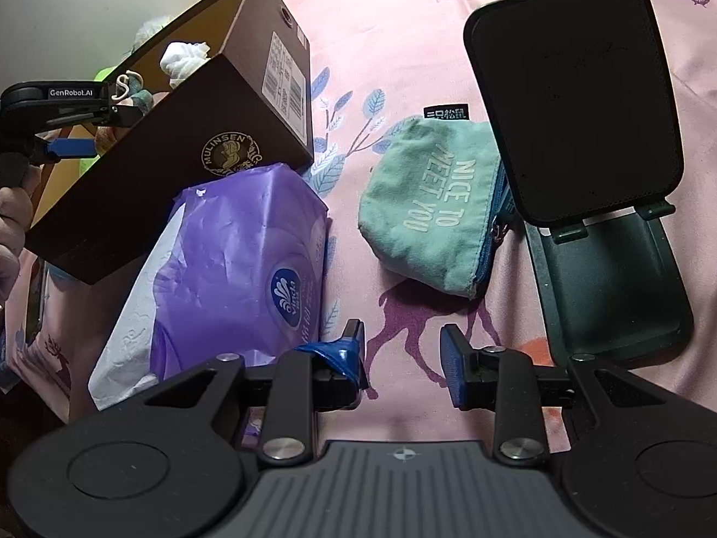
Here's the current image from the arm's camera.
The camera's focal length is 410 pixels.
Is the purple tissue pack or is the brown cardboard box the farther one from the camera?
brown cardboard box
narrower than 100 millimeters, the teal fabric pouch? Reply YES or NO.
YES
